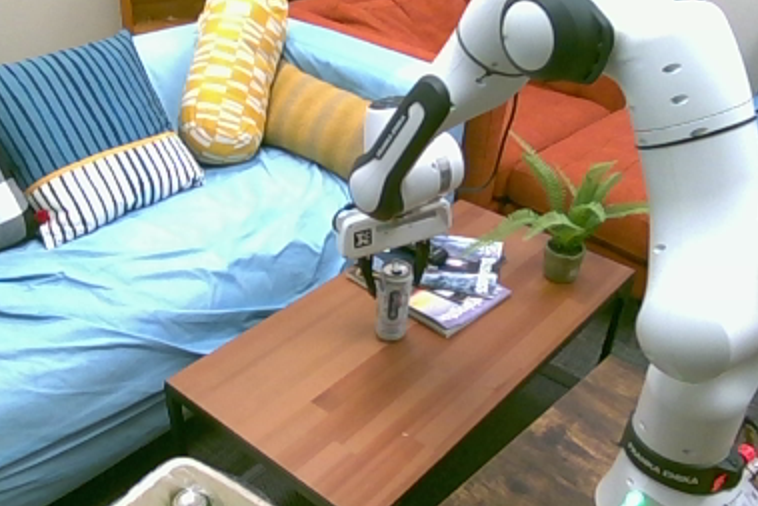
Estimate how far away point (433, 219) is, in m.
1.318
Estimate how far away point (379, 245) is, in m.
1.307
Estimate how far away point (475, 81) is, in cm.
94.7
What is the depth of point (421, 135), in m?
1.003
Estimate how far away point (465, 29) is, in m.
0.939
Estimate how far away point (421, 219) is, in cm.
131.3
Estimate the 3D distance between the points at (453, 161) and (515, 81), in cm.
21.2
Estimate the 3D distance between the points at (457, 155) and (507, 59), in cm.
24.2
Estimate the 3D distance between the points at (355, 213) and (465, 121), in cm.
32.2
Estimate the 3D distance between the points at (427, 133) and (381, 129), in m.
0.191
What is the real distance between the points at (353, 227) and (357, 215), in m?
0.022
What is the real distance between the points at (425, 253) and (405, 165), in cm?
33.9
